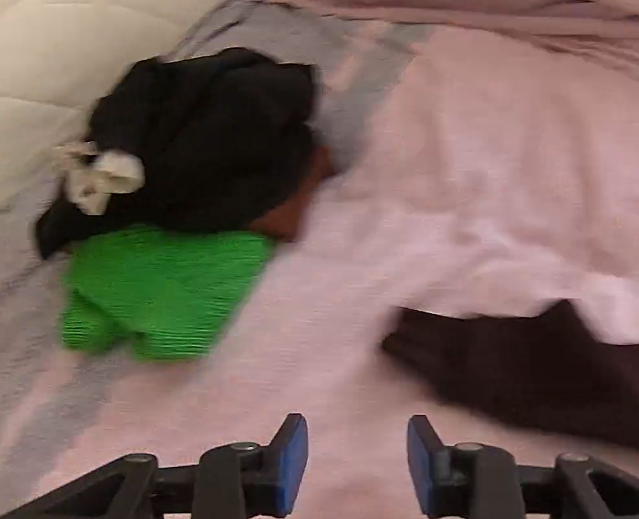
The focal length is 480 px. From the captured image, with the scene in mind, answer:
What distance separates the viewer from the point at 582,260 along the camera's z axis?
0.355m

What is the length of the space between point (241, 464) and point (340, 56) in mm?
589

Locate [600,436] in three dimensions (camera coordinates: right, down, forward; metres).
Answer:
(0.172, 0.105, 0.249)

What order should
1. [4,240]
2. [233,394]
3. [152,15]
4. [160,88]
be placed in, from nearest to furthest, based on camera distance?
[233,394] < [160,88] < [4,240] < [152,15]

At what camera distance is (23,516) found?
6.3 cm

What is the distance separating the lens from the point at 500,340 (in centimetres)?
32.2

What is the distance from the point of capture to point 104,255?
400 millimetres

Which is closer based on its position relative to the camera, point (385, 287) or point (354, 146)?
point (385, 287)

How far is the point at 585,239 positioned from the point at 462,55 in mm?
297

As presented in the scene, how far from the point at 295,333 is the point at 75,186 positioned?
0.725 ft

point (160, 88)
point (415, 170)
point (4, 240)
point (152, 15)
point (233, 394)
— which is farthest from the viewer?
point (152, 15)

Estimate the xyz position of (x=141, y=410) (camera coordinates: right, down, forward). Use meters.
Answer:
(-0.141, 0.114, 0.350)

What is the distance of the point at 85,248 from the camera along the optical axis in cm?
41.0

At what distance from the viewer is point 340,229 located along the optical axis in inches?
17.25

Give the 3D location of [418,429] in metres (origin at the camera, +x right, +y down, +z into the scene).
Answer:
(0.026, 0.044, 0.120)

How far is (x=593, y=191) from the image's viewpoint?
1.251 ft

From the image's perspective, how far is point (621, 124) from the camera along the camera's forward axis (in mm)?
425

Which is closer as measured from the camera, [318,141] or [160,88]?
[160,88]

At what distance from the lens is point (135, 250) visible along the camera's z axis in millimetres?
399

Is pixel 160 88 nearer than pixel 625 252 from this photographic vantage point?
No

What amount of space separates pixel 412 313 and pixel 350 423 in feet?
0.314

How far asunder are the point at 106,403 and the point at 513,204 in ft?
1.267

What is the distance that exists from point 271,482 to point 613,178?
420mm
